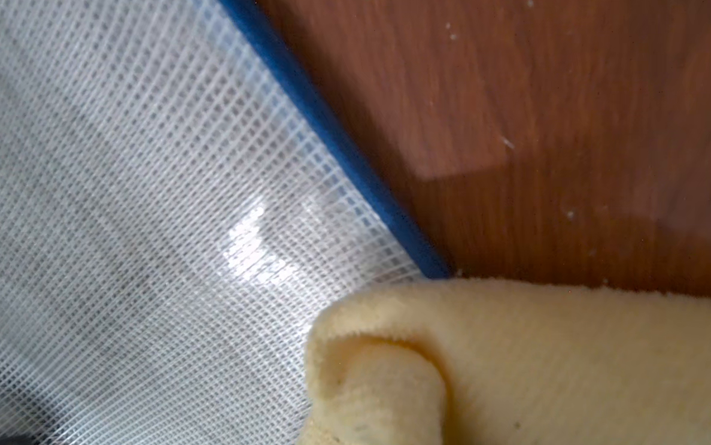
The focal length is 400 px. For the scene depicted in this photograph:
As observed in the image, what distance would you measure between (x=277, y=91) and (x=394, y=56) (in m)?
0.027

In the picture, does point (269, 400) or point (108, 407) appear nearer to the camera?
point (269, 400)

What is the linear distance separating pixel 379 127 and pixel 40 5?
0.261ft

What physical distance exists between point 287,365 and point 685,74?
4.66 inches

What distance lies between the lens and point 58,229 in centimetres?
13.5

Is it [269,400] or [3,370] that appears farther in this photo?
[3,370]

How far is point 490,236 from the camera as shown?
90mm

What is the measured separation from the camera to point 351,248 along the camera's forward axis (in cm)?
10.3

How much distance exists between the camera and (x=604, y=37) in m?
0.066

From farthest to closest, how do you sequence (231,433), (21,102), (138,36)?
(231,433) → (21,102) → (138,36)

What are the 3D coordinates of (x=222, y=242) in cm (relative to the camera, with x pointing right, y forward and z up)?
(-3.3, 11.3, -0.5)

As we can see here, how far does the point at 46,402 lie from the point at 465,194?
199 millimetres

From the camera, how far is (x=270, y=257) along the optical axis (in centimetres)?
11.0

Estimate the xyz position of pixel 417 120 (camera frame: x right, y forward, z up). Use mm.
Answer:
(14, 85, 20)

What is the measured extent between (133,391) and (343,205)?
0.114 m

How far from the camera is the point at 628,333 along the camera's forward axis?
0.077 m

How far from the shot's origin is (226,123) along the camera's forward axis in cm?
9.8

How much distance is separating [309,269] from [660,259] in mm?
83

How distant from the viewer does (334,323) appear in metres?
0.102

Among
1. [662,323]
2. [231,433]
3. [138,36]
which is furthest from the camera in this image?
[231,433]

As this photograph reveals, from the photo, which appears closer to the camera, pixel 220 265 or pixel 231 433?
pixel 220 265

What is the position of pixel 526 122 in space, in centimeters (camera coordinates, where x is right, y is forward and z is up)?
(3.5, 7.7, 1.9)

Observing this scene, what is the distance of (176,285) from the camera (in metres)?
0.126
